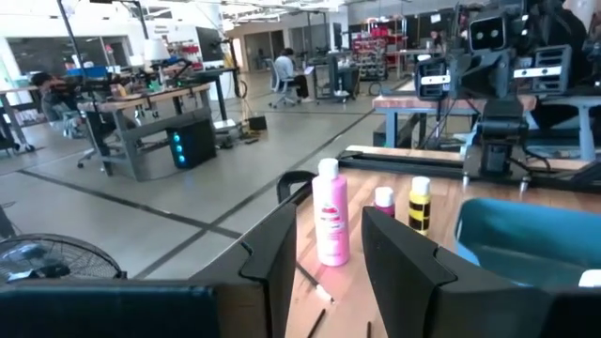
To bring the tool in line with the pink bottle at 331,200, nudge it right.
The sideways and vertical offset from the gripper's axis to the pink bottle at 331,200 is 1.1 inches to the right and 5.0 inches down.
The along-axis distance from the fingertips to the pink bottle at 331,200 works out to 11.4 inches.
